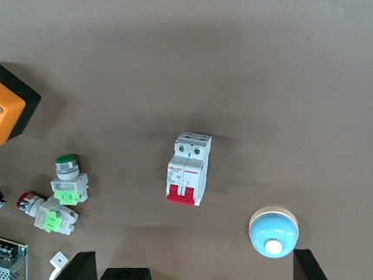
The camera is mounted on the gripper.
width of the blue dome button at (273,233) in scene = 6.2 cm
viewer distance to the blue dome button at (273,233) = 40.6 cm
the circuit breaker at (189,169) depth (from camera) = 36.2 cm
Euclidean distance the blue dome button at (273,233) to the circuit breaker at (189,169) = 13.6 cm
